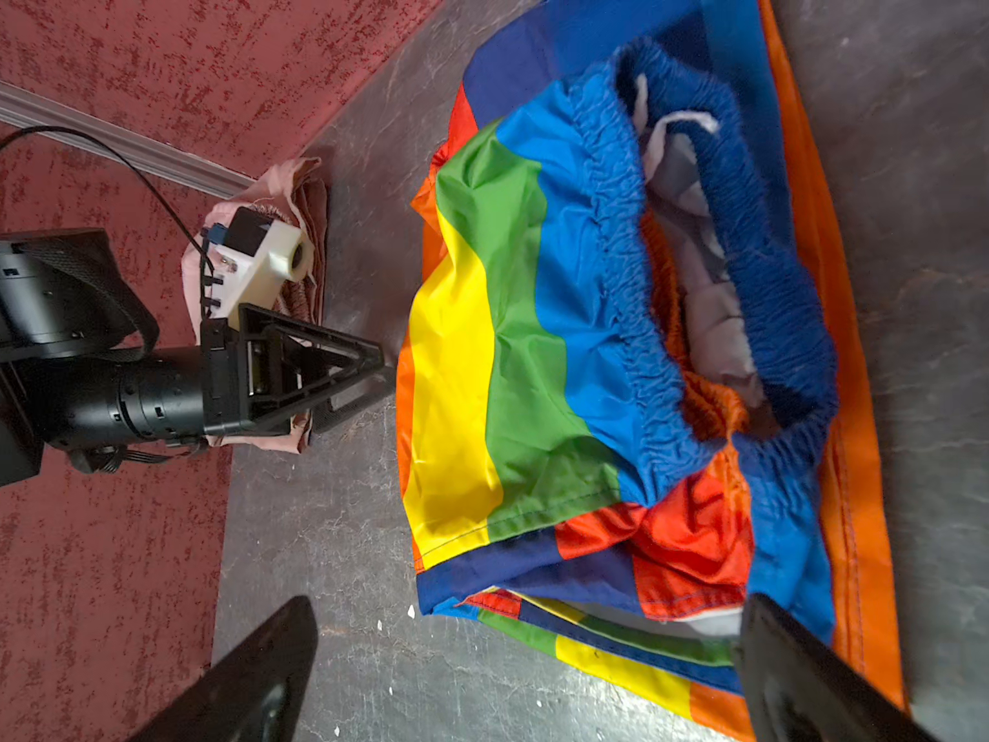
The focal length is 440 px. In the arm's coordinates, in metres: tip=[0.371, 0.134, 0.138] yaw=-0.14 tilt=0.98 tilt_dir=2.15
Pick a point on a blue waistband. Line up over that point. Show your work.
Blue waistband: at (713, 268)
Spot straight below the gripper: (698, 561)
Offset right in the picture ~ 0.017 m
Offset up in the picture ~ 0.102 m
Picture right, in the arm's axes = (cos(yaw), sin(yaw)) = (cos(-0.14), sin(-0.14)) = (0.990, -0.140)
Picture up, in the arm's axes = (-sin(yaw), cos(yaw)) = (0.140, 0.990)
Move = offset right * picture right + offset up * picture up = 0.017 * (0.990, -0.140) + 0.102 * (0.140, 0.990) = (0.031, 0.099) m
Target = tip + move = (0.371, 0.134) + (0.031, 0.099) = (0.402, 0.233) m
Length of the move = sqrt(0.031**2 + 0.099**2) = 0.104 m
Lined up before the move (within 0.02 m)? 0.104 >= 0.02, so no
